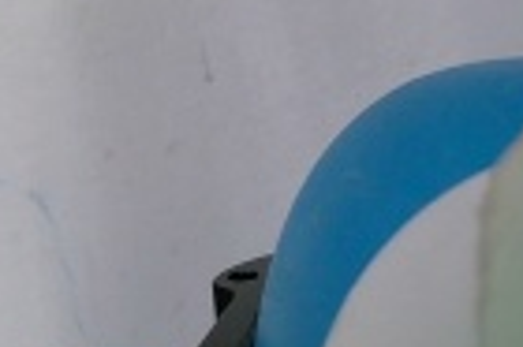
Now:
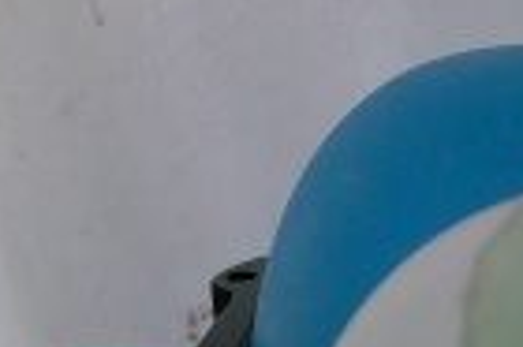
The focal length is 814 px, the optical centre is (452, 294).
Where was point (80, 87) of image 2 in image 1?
[186, 131]
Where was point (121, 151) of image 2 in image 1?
[213, 187]
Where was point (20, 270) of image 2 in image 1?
[115, 279]
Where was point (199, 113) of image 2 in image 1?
[283, 162]
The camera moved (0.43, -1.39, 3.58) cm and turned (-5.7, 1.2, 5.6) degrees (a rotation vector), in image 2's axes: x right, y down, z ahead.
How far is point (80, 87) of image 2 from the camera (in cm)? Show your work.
Same point in image 1: (186, 131)
Lens distortion: small
Corrected for the turn = (186, 131) rotated by (5.7, -1.2, -5.6) degrees = (141, 72)
Disparity in x = 141 - 80 = 61 px
Pixels from centre = 141 - 452 = -311 px
Depth = (focal length · move right - pixels from centre · move ahead) / disparity = (814 · 0.43 - (-311) · 3.58) / 61 = (350.02 - (-1113.38)) / 61 = 1463.4 / 61 = 24.0 cm
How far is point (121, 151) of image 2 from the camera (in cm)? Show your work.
Same point in image 1: (213, 187)
Lens distortion: small
Corrected for the turn = (213, 187) rotated by (5.7, -1.2, -5.6) degrees = (177, 128)
Disparity in x = 177 - 121 = 56 px
Pixels from centre = 177 - 452 = -275 px
Depth = (focal length · move right - pixels from centre · move ahead) / disparity = (814 · 0.43 - (-275) · 3.58) / 56 = (350.02 - (-984.5)) / 56 = 1334.52 / 56 = 23.8 cm
